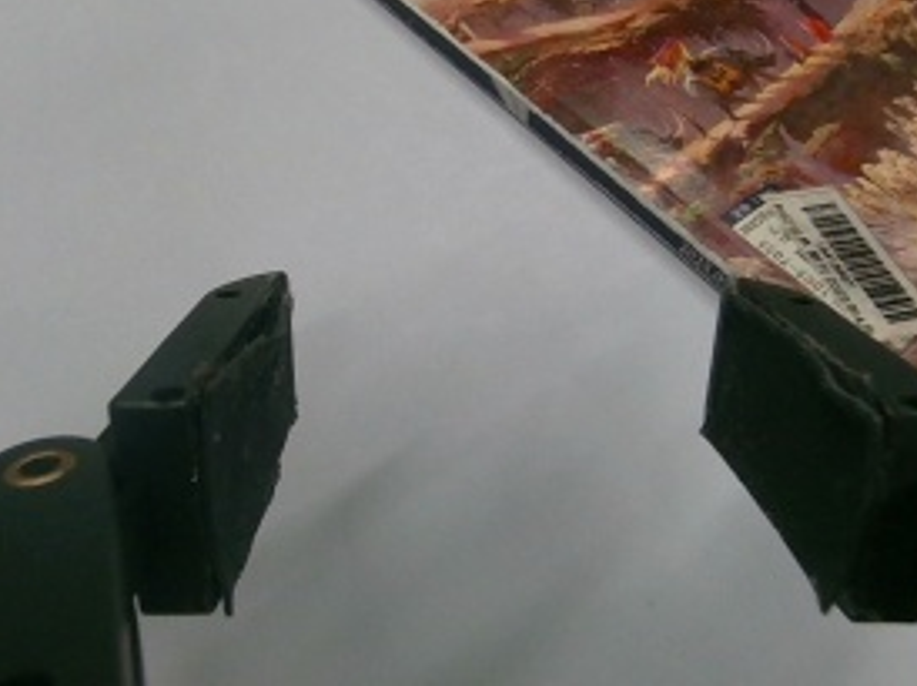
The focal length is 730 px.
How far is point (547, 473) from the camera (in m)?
0.12
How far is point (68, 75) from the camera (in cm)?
17.7
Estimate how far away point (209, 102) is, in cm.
17.5
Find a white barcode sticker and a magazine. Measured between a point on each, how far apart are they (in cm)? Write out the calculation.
White barcode sticker: pixel (804, 225), depth: about 15.5 cm
Magazine: pixel (828, 71), depth: about 18.9 cm
Gap in the image plane: about 5.0 cm
Depth gap = 18.9 - 15.5 = 3.4 cm
Total distance = sqrt(gap in the image plane^2 + depth gap^2) = sqrt(5.0^2 + 3.4^2) = 6.0 cm
